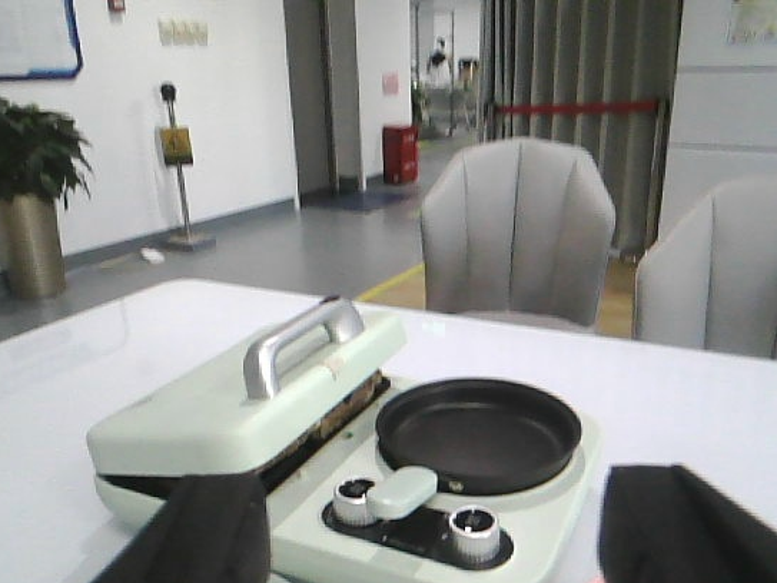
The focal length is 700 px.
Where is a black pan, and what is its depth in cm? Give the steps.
Location: (494, 436)
Endpoints: (378, 436), (580, 436)
Span in pixels = 580 - 378 = 202 px
Physical span ≈ 15.5 cm
Distance from the camera = focal length * physical span / span in pixels = 700 * 15.5 / 202 = 53.7 cm
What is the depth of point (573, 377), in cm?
81.9
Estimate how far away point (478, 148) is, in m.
1.83
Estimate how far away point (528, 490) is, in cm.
49.9
